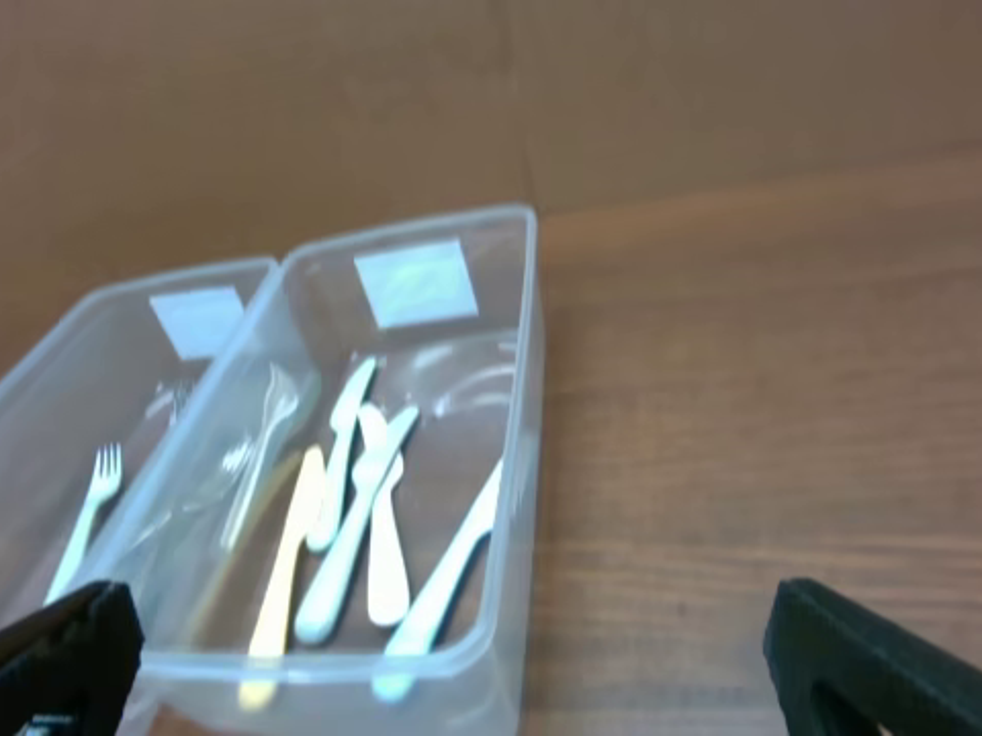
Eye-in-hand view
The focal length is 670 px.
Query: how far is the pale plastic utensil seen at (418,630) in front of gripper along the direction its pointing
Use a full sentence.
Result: To be level with the pale plastic utensil seen at (418,630), the gripper must still advance 0.17 m.
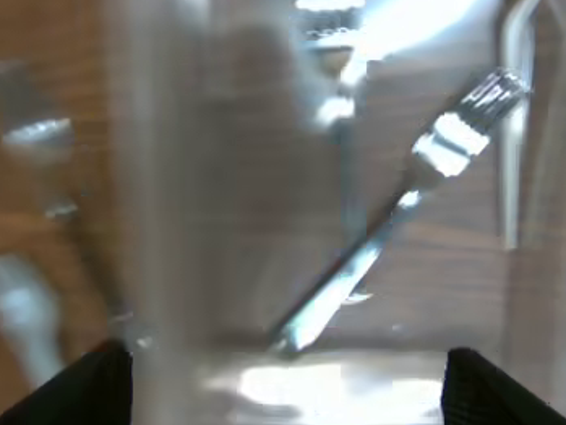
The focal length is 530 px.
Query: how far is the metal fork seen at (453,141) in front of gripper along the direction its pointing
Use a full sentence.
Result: To be level with the metal fork seen at (453,141), the gripper must still advance 0.18 m.
